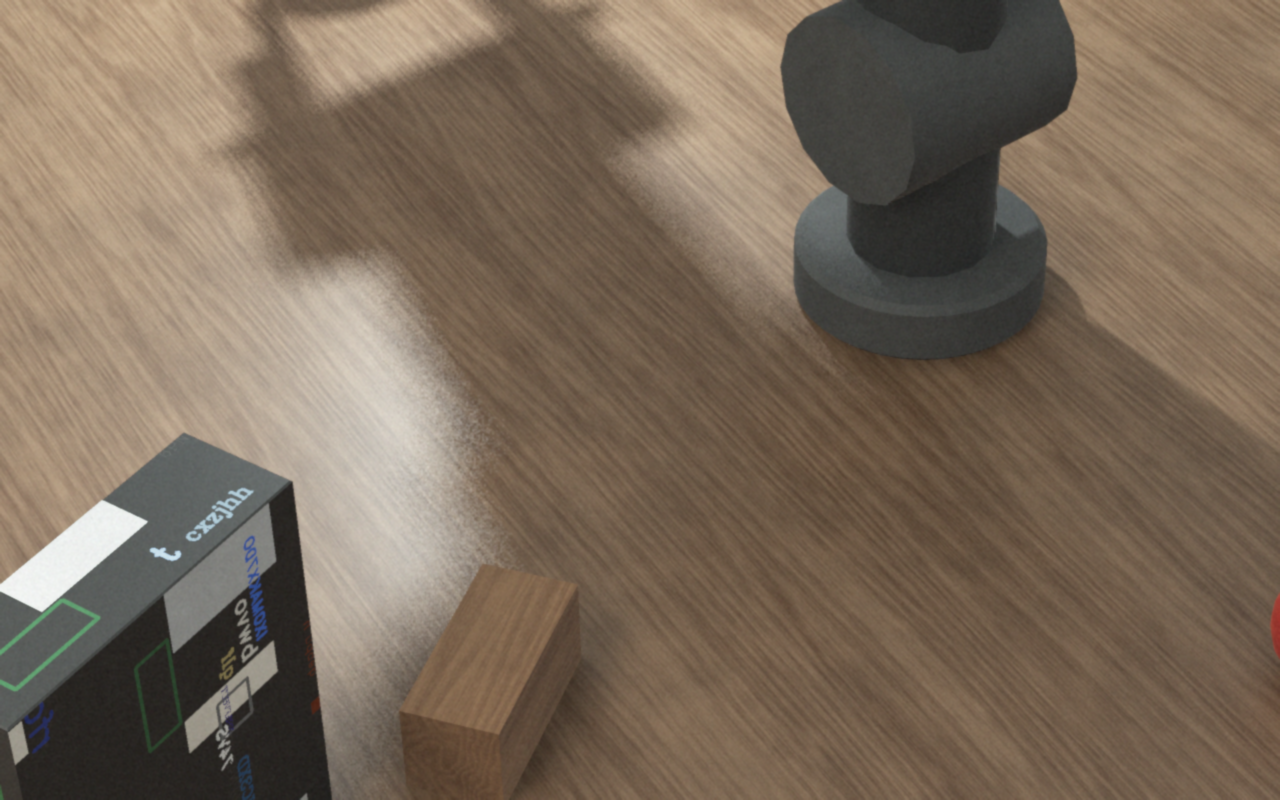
Prompt: Let me know the depth of the block near (491, 685). [centimetres]
Response: 130cm

Prompt: Which is farther away in this picture, pixel (937, 4) or pixel (303, 628)?
Response: pixel (937, 4)

Prompt: If I'm looking through this camera, how far away is pixel (134, 460) in centimetres?
Response: 149cm

Prompt: How far is pixel (464, 689) from pixel (303, 628) in centimetres?
Response: 10cm

Prompt: Tell me how far it is between the block near (491, 685) and pixel (924, 310). [centimetres]
Response: 35cm

Prompt: Which is farther away in this picture, pixel (770, 95) or pixel (464, 689)?
Response: pixel (770, 95)

Prompt: Please compute the straight-line distance between pixel (770, 95) and pixel (937, 4). [centimetres]
Response: 30cm

